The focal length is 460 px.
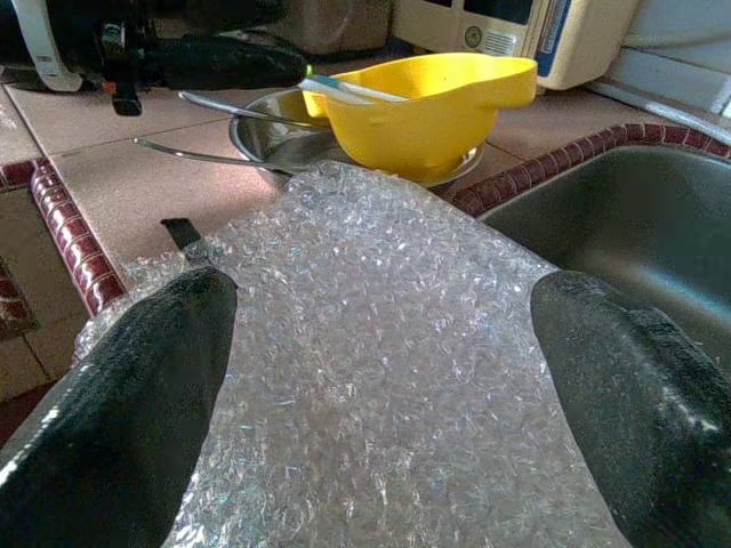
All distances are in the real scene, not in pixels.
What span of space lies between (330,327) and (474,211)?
17.9cm

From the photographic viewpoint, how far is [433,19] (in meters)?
0.476

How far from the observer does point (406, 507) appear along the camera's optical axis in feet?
0.393

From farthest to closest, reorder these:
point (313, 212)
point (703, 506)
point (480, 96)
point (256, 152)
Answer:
point (256, 152)
point (480, 96)
point (313, 212)
point (703, 506)

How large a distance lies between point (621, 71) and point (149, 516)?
23.59 inches

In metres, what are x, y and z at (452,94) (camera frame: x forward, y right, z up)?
(0.243, 0.050, 0.092)

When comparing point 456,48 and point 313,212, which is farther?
point 456,48

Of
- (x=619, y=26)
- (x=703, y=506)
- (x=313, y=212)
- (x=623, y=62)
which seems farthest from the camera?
(x=623, y=62)

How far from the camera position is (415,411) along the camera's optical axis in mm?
141

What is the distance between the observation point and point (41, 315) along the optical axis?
35.4 centimetres

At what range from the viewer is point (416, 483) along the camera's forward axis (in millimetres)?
124

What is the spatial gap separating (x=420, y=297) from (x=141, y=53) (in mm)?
177

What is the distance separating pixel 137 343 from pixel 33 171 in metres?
0.313

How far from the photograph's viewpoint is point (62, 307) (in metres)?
0.361

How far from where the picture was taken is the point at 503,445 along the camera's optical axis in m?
0.131

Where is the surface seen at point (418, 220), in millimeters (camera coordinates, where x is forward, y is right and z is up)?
(206, 26, 20)

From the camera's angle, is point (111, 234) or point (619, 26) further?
point (619, 26)

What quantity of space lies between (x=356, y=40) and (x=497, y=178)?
0.268m

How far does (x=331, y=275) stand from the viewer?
187 millimetres

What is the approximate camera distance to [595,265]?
470mm

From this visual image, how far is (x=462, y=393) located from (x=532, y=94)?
0.193 m

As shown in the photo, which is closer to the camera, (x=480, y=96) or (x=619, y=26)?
(x=480, y=96)

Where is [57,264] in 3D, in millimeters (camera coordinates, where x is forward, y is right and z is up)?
(340, -227, 1)
